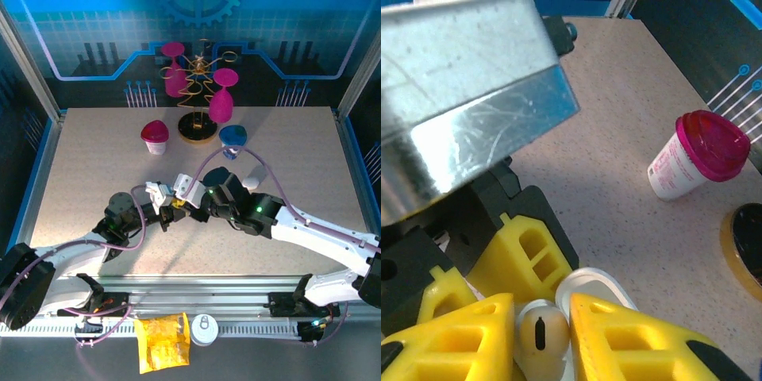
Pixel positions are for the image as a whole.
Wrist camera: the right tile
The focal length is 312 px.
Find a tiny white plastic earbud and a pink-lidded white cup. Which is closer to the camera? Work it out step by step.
Tiny white plastic earbud: at (539, 337), depth ≈ 8.7 cm
Pink-lidded white cup: at (696, 156), depth ≈ 36.2 cm
Comparison: 8.7 < 36.2
Closer: tiny white plastic earbud
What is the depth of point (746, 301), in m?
0.40
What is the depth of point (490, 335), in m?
0.07
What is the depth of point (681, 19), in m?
0.62
